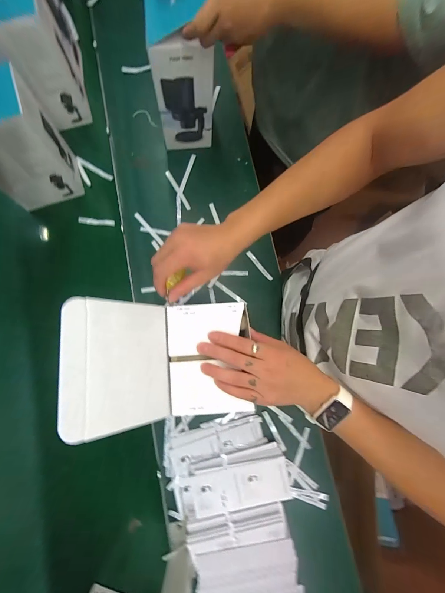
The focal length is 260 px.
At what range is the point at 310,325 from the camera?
386mm

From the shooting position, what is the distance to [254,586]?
1.530 feet

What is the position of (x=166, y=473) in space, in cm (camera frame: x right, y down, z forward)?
(-11.7, 36.3, 51.7)

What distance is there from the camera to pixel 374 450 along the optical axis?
0.324 meters

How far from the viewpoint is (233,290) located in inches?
24.54

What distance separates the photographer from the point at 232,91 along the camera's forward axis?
0.911m

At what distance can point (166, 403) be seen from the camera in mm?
336

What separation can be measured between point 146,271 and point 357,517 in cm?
109.3

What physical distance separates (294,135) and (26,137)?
53.0 cm

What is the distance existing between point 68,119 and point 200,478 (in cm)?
88.8

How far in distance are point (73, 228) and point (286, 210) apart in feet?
2.321

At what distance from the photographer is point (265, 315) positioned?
61.8 cm

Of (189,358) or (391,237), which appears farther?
(189,358)

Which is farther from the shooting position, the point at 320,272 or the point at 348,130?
the point at 320,272

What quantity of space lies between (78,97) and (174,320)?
644 millimetres

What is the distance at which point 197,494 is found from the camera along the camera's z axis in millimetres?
493

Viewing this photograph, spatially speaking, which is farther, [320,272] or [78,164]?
[78,164]

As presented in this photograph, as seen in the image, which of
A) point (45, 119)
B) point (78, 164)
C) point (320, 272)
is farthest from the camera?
point (78, 164)

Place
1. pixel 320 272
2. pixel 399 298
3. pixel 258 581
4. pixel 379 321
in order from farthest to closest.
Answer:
pixel 258 581 → pixel 320 272 → pixel 379 321 → pixel 399 298

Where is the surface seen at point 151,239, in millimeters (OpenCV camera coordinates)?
(-175, -134, 626)

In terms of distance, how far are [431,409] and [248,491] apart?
395 millimetres

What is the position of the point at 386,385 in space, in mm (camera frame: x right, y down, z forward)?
(170, 95, 287)

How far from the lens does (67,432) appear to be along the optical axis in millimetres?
241
